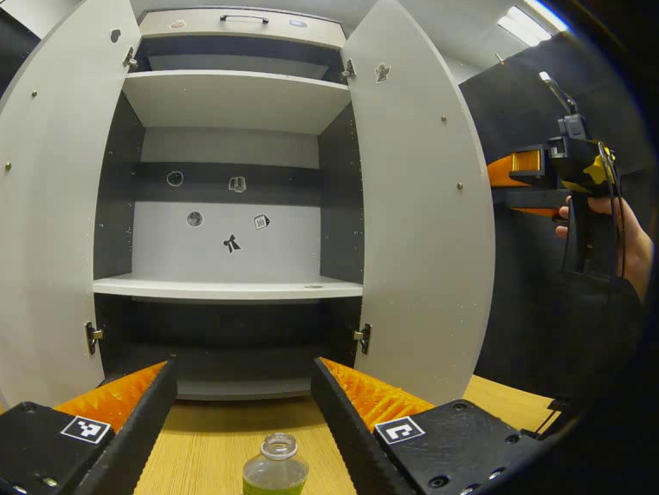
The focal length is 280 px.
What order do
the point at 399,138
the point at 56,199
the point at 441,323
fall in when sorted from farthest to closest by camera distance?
the point at 399,138
the point at 441,323
the point at 56,199

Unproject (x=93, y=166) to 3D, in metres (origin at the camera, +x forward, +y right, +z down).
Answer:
(0.277, -0.323, -0.136)

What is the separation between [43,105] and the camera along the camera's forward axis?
12.0 cm

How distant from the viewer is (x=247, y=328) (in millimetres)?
643

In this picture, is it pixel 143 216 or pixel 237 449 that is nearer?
pixel 237 449

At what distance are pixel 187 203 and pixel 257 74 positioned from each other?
37.5 cm

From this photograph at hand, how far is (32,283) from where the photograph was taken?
146mm

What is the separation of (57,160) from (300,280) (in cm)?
61.7

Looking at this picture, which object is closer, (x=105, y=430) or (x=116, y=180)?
(x=105, y=430)

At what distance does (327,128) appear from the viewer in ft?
2.134

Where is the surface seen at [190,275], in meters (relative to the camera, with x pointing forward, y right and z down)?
(0.609, -0.327, 0.078)

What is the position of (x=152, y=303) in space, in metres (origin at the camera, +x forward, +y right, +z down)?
(0.544, -0.400, 0.154)

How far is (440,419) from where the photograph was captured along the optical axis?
0.077 metres

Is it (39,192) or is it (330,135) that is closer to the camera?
(39,192)

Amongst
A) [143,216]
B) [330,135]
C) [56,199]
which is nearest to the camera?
[56,199]

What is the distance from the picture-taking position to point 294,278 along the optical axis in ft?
2.349

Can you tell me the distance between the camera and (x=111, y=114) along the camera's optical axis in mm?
301

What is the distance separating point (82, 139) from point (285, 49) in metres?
0.504

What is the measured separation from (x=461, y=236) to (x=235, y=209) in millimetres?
521

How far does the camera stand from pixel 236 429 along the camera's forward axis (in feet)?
1.372

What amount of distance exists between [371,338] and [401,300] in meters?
0.109

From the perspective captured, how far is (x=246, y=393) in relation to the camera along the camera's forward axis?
0.398 metres

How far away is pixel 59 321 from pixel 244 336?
1.589ft
